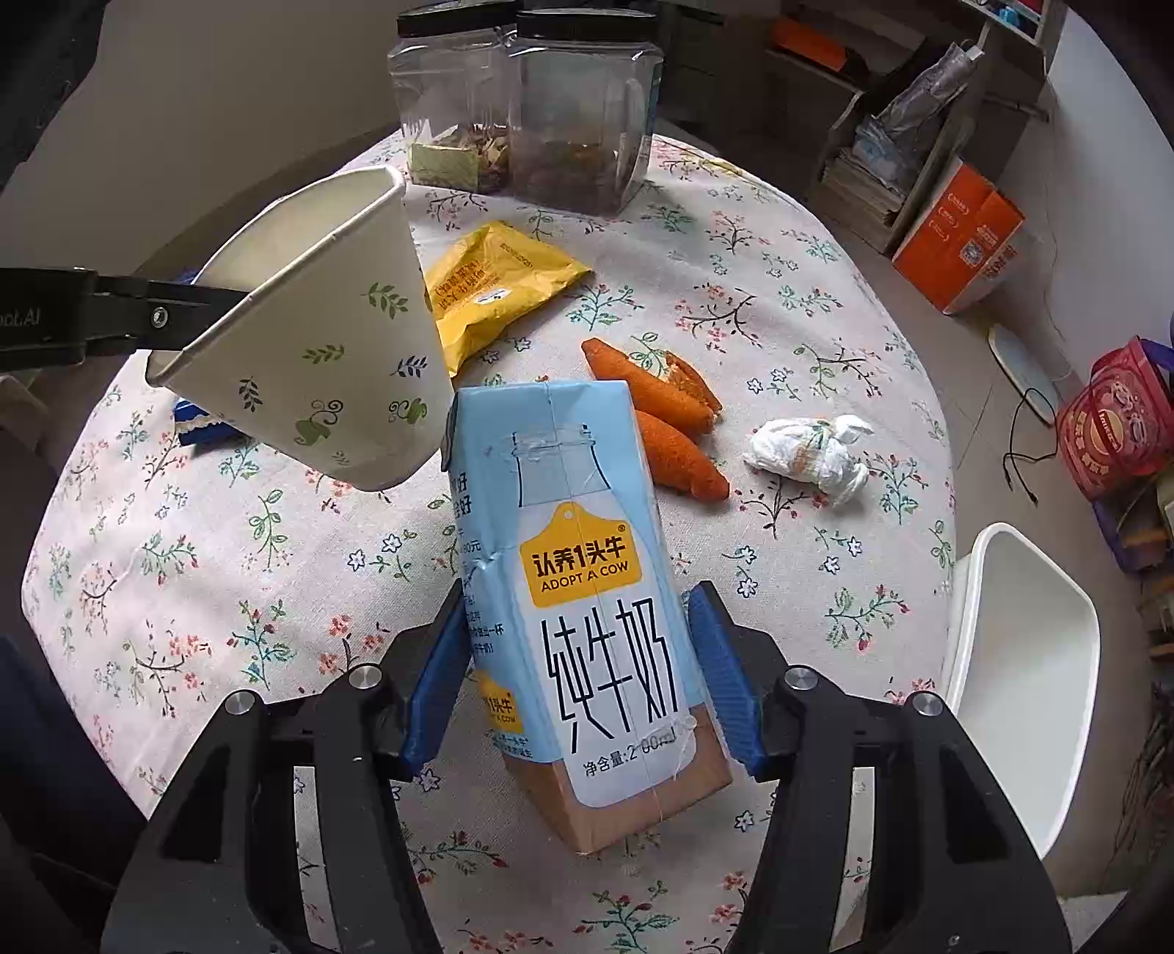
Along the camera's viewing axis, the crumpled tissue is 19 centimetres out.
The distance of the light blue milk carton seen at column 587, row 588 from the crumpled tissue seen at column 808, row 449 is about 14 centimetres.
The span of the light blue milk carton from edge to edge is 5 centimetres.
